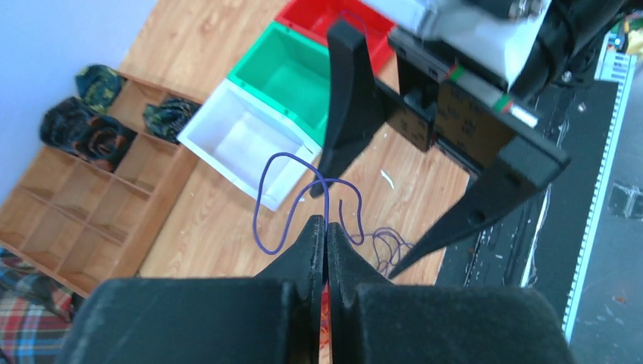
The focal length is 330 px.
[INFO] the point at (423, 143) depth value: 21.4 centimetres
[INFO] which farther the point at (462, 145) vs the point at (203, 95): the point at (203, 95)
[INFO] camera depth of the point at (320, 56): 50.0 centimetres
